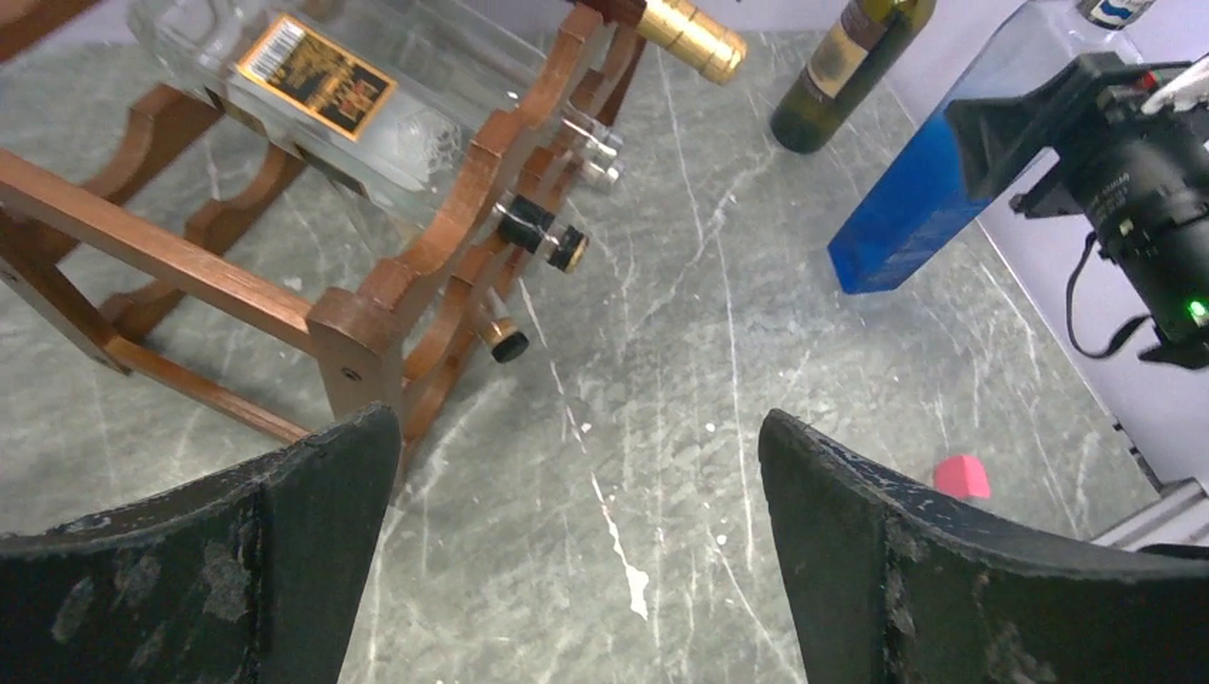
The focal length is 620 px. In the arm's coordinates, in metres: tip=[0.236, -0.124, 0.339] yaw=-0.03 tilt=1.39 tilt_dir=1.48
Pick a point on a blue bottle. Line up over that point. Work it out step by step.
Blue bottle: pixel (917, 210)
Going straight down, the gripper lands at: (463, 584)
Error right in the image ≈ 0.310 m
Error up in the image ≈ 0.271 m
Image right, in the arm's axes = (cos(yaw), sin(yaw)) = (cos(-0.03), sin(-0.03)) = (1.000, -0.030)
Image up, in the arm's axes = (-sin(yaw), cos(yaw)) = (0.030, 1.000)
Move = error right · image right + error up · image up = 0.310 · (1.000, -0.030) + 0.271 · (0.030, 1.000) = (0.318, 0.262) m
New position = tip + move = (0.236, -0.124) + (0.318, 0.262) = (0.554, 0.138) m
Length of the move = √(0.318² + 0.262²) = 0.412 m
Lined up before moving (within 0.02 m)? 0.412 ≥ 0.02, so no
